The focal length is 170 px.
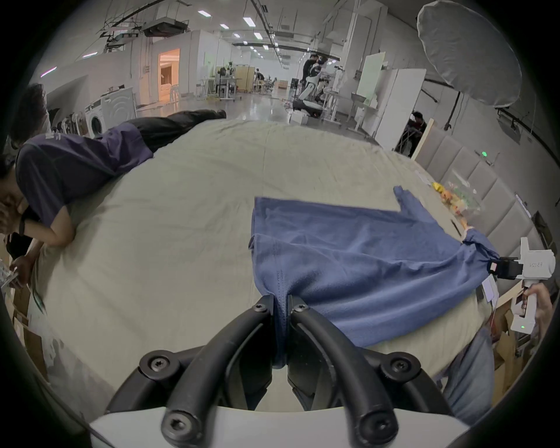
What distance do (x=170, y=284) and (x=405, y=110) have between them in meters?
3.327

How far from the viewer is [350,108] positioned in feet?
13.337

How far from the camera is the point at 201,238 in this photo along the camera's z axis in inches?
10.70

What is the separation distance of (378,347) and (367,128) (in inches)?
171.97

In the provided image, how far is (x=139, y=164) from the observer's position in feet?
1.353

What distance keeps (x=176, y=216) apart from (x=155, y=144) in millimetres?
438

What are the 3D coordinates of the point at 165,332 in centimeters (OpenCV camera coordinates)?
(-15.7, 14.7, 16.0)

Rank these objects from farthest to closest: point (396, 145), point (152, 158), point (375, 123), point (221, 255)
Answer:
1. point (375, 123)
2. point (396, 145)
3. point (152, 158)
4. point (221, 255)

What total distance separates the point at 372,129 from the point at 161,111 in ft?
17.876

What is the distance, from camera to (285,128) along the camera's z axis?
0.774 metres

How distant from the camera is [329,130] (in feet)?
8.931

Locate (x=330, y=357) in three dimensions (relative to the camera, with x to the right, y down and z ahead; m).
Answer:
(0.020, 0.052, 0.050)

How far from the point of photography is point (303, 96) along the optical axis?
3077 millimetres

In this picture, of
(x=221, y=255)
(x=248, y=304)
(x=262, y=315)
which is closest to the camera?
(x=262, y=315)

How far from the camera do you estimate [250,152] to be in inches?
20.45

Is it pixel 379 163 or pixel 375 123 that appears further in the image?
pixel 375 123

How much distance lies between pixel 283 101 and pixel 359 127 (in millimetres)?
2476

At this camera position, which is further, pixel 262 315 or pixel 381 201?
pixel 381 201

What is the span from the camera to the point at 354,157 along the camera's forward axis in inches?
25.56

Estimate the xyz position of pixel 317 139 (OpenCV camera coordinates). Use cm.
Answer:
(18.4, -42.0, 73.3)

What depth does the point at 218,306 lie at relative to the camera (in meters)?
0.203

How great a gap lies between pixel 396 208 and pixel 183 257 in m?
0.574

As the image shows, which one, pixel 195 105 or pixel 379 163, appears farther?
pixel 195 105
